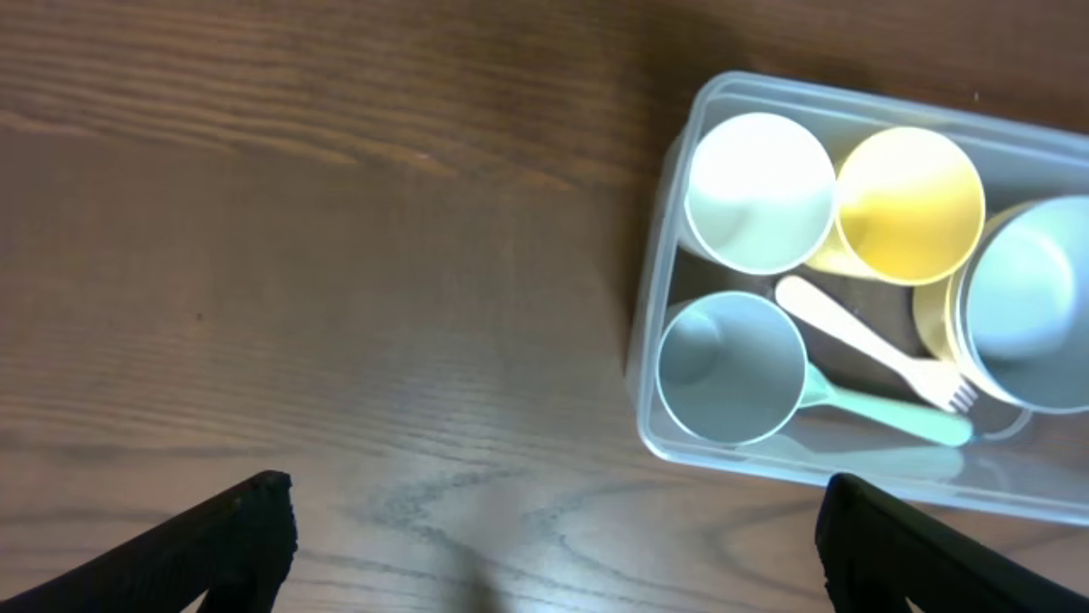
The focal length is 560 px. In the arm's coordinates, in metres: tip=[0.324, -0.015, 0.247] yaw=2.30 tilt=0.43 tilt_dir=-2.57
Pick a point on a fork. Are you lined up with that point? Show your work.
Fork: pixel (931, 375)
Where the gripper would land: (516, 346)
Gap right in the image ≈ 0.271 m
Gap up in the image ≈ -0.016 m
Image right, in the arm's axes = (cos(yaw), sin(yaw)) = (cos(2.30), sin(2.30)) = (-0.666, 0.746)
Image up, in the arm's axes = (-sin(yaw), cos(yaw)) = (-0.746, -0.666)
Move = gap right × image right + gap up × image up = 0.271 × (-0.666, 0.746) + (-0.016) × (-0.746, -0.666) = (-0.169, 0.213) m
Target = tip + move = (0.324, -0.015) + (-0.169, 0.213) = (0.155, 0.198) m
Length of the move = √((-0.169)² + 0.213²) = 0.272 m
Lined up (within 0.02 m)? 0.272 ≥ 0.02, so no
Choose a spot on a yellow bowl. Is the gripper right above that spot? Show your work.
Yellow bowl: pixel (902, 240)
Where the gripper would land: (516, 346)
Gap right in the image ≈ 0.195 m
Gap up in the image ≈ 0.065 m
Image right, in the arm's axes = (cos(yaw), sin(yaw)) = (cos(2.30), sin(2.30)) = (-0.666, 0.746)
Image up, in the arm's axes = (-sin(yaw), cos(yaw)) = (-0.746, -0.666)
Move = gap right × image right + gap up × image up = 0.195 × (-0.666, 0.746) + 0.065 × (-0.746, -0.666) = (-0.178, 0.102) m
Target = tip + move = (0.324, -0.015) + (-0.178, 0.102) = (0.146, 0.087) m
Length of the move = √((-0.178)² + 0.102²) = 0.205 m
Lined up (within 0.02 m)? 0.205 ≥ 0.02, so no
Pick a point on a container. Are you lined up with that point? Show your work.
Container: pixel (1014, 474)
Where the gripper would land: (516, 346)
Gap right in the image ≈ 0.339 m
Gap up in the image ≈ -0.084 m
Image right, in the arm's axes = (cos(yaw), sin(yaw)) = (cos(2.30), sin(2.30)) = (-0.666, 0.746)
Image up, in the arm's axes = (-sin(yaw), cos(yaw)) = (-0.746, -0.666)
Move = gap right × image right + gap up × image up = 0.339 × (-0.666, 0.746) + (-0.084) × (-0.746, -0.666) = (-0.163, 0.309) m
Target = tip + move = (0.324, -0.015) + (-0.163, 0.309) = (0.161, 0.294) m
Length of the move = √((-0.163)² + 0.309²) = 0.349 m
Lined up (within 0.02 m)? 0.349 ≥ 0.02, so no
